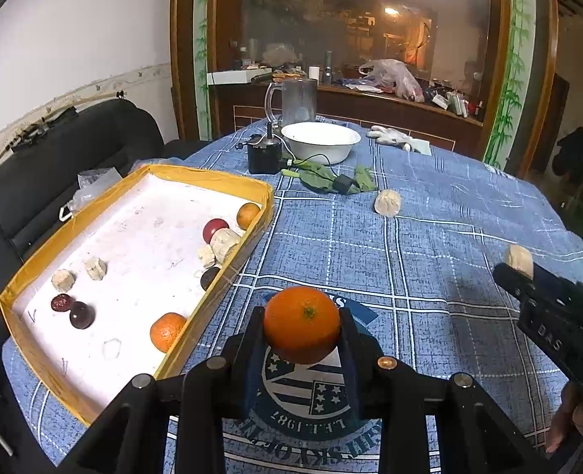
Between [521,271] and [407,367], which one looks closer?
[407,367]

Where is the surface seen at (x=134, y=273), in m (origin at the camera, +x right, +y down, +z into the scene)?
(-0.172, 0.038, 0.242)

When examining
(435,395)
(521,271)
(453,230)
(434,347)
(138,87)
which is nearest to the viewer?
(435,395)

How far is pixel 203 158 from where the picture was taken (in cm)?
46.1

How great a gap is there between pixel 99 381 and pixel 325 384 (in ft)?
0.63

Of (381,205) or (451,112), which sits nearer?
(381,205)

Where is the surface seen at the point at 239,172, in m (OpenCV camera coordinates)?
(-0.089, -0.111, 0.428)

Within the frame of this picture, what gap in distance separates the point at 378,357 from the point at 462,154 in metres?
1.09

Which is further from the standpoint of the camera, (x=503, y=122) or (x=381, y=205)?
(x=503, y=122)

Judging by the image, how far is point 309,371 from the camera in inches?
7.14

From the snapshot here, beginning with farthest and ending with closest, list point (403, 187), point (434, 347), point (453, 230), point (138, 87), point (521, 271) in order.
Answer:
point (138, 87), point (403, 187), point (453, 230), point (434, 347), point (521, 271)

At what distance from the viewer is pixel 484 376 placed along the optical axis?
161mm

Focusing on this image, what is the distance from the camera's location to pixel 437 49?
0.73m

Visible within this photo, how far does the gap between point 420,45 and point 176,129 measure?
1420 millimetres

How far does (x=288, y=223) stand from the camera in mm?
325

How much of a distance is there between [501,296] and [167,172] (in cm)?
49.7

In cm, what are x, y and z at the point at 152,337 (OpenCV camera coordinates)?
(-10.9, 7.7, 16.9)

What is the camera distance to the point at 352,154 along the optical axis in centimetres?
51.0

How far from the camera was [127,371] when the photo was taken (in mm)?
161

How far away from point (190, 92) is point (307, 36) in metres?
0.69

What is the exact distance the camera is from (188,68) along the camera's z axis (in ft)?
3.57

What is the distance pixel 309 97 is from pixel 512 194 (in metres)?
0.53

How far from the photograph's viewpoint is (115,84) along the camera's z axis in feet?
3.02
